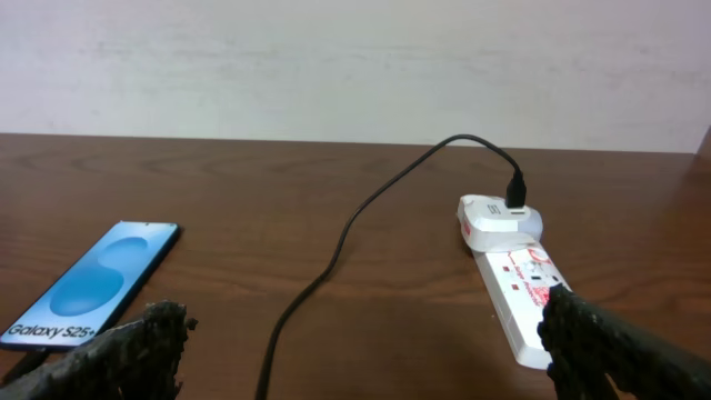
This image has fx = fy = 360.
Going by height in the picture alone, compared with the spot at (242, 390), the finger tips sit higher.
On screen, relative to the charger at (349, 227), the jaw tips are lower.
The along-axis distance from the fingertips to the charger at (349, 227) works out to 27.9 cm.
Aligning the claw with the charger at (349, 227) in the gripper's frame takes 0.5 cm left and 12.4 cm down.
